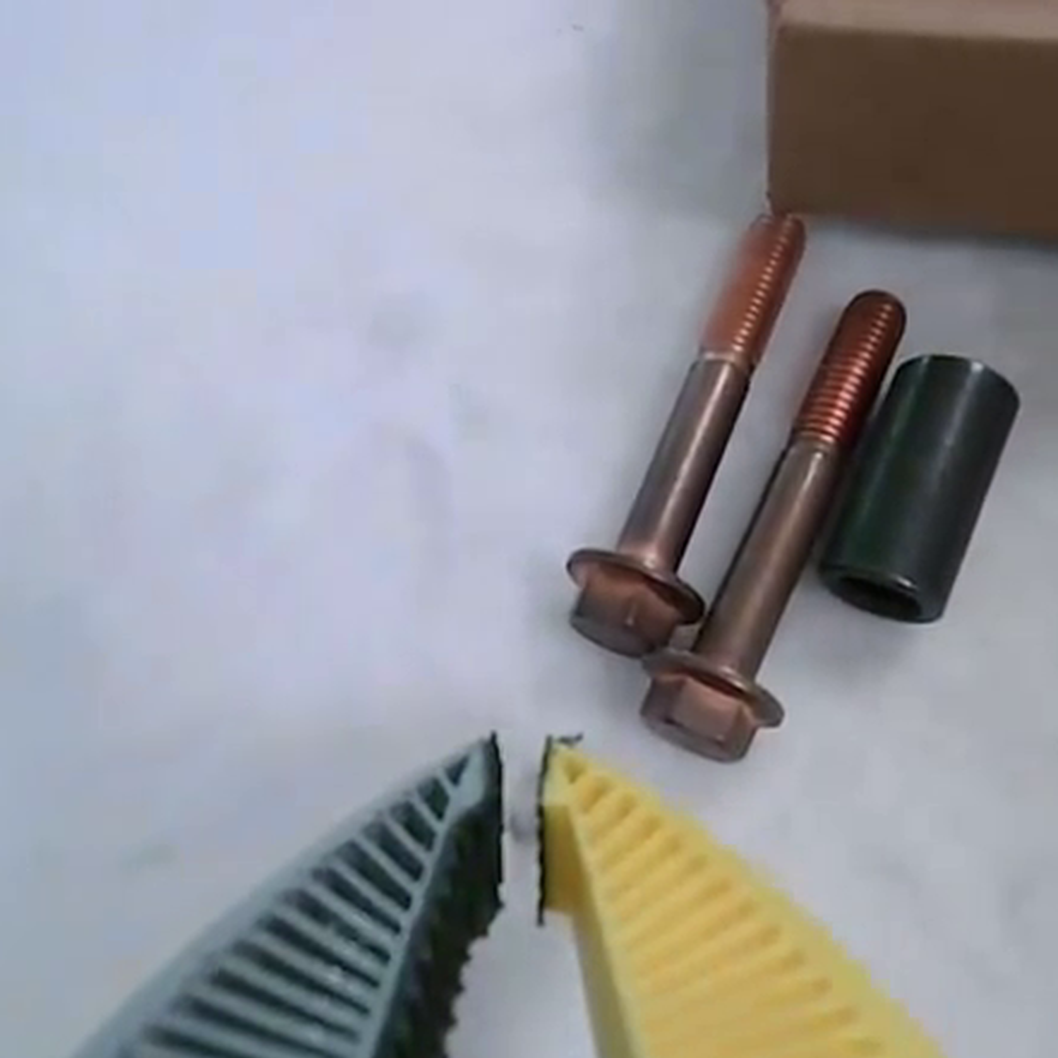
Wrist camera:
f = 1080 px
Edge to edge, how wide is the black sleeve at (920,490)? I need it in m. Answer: My estimate is 0.018 m.
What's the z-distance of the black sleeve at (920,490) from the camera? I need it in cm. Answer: The black sleeve at (920,490) sits about 14.5 cm away.
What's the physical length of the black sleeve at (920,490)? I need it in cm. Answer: 3.7 cm or so.
